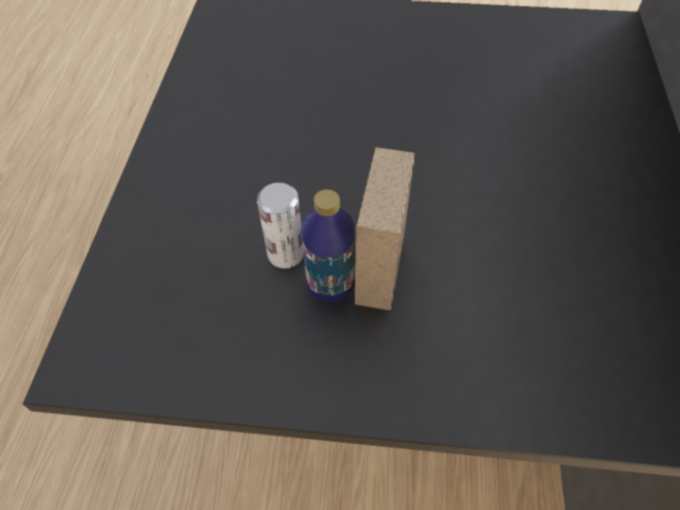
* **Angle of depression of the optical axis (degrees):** 55
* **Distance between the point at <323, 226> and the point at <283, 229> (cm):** 9
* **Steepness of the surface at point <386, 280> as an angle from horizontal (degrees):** 90
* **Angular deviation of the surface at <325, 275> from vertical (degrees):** 0
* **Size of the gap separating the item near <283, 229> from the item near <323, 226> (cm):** 2
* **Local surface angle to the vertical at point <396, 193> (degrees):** 90
